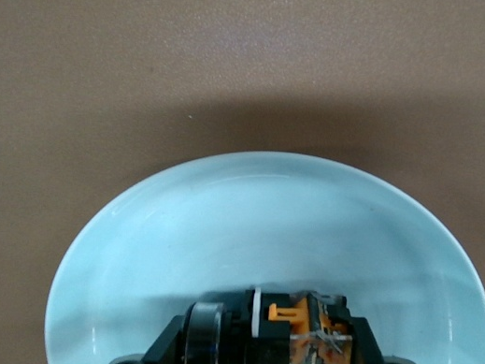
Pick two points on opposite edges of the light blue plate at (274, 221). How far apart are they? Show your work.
True size: about 15.8 cm
Opposite edges: (60, 267), (473, 268)
Size in the image = sqrt((473 - 60)^2 + (268 - 267)^2) = 413 px
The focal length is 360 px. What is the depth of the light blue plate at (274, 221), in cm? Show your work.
Depth = focal length * true size / size in the image = 360 * 15.8 / 413 = 13.8 cm
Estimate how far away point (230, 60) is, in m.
0.134
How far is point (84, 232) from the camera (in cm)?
13.2
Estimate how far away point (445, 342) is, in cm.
16.3
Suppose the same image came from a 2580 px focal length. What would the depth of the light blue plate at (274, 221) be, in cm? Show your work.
Depth = focal length * true size / size in the image = 2580 * 15.8 / 413 = 98.7 cm
